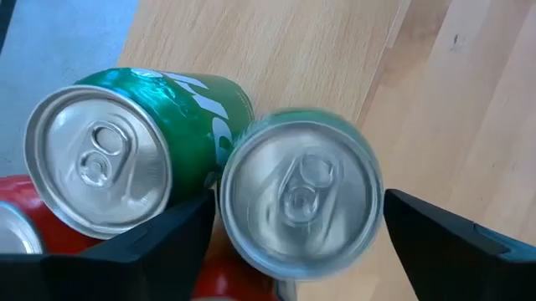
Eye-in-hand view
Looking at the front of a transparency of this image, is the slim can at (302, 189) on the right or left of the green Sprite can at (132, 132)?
right

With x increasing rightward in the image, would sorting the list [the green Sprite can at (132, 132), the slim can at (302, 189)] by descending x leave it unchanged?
no

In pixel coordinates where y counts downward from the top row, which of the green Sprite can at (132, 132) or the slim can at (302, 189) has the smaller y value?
the green Sprite can

